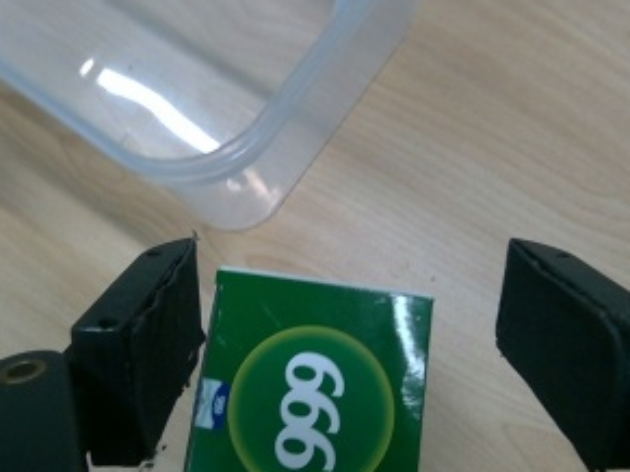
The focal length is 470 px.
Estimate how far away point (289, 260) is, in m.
0.24
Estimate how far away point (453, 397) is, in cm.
22.3
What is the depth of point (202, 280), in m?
0.24
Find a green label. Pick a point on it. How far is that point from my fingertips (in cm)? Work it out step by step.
Where the fingertips would meet: at (346, 265), depth ≈ 11.2 cm
Green label: at (310, 384), depth ≈ 15.1 cm
Ahead = object depth − fingertip depth = 15.1 − 11.2 = 3.9 cm
Right of the fingertips ≈ -0.8 cm
Down from the fingertips ≈ 4.0 cm
Straight-line distance = √(ahead² + right² + down²) = √(3.9² + (-0.8)² + 4.0²) = 5.6 cm
